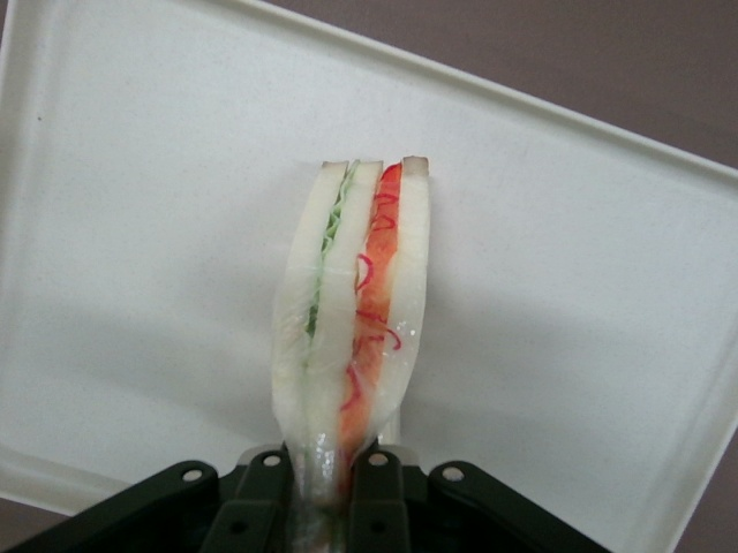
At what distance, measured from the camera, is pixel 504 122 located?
207 millimetres

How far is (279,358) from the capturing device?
5.40 inches

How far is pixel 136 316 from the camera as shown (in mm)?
222

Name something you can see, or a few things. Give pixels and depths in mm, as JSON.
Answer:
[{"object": "tray", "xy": [600, 300], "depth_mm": 221}]

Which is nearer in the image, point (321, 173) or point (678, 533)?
point (321, 173)

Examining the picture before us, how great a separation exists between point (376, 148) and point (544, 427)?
0.546 ft

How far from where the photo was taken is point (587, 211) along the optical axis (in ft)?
0.700

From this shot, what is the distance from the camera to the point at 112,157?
0.209 m

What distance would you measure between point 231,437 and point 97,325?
0.088 m

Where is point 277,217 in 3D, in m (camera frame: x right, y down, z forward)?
(-0.045, -0.031, 0.214)

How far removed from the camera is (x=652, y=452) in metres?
0.236

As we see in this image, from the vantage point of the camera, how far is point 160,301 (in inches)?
8.71

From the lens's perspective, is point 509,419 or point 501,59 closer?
point 501,59

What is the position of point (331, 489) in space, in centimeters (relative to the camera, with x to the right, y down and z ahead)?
(-1.1, 5.6, 12.2)

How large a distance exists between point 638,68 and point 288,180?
0.169 meters

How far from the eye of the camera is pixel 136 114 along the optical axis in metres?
0.206

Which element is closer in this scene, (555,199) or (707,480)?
(555,199)

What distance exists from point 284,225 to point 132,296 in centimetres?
8.5
